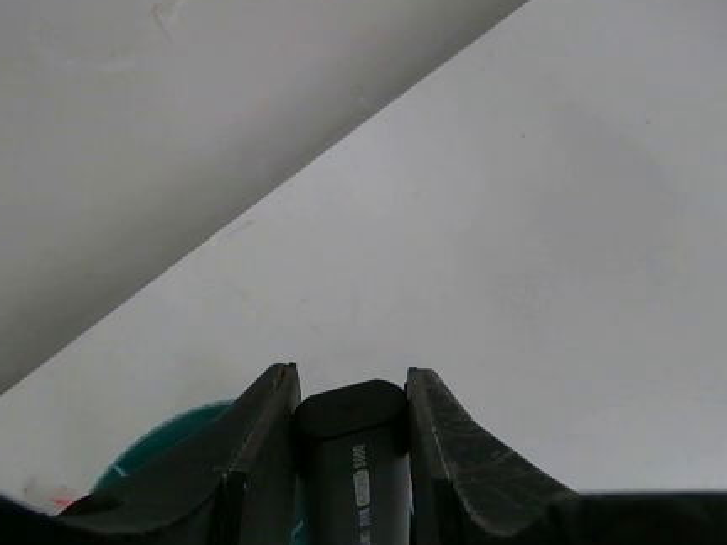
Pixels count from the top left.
<question>Tell me whether the point at (283, 249) is closer to the camera than the black marker at (352, 503). True or false?</question>
<answer>False.</answer>
<question>From where this photo was taken, how far away is the point at (291, 340)?</question>
<answer>36.7 centimeters.</answer>
<question>Figure out whether the point at (557, 49) or the point at (594, 456) is nearer the camera.</question>
<answer>The point at (594, 456).</answer>
<question>Does the point at (12, 103) appear closer to the camera than the point at (352, 468) in this picture? True or false?</question>
<answer>False.</answer>
<question>depth from camera for the point at (606, 232)</question>
<answer>35.0 centimeters.</answer>
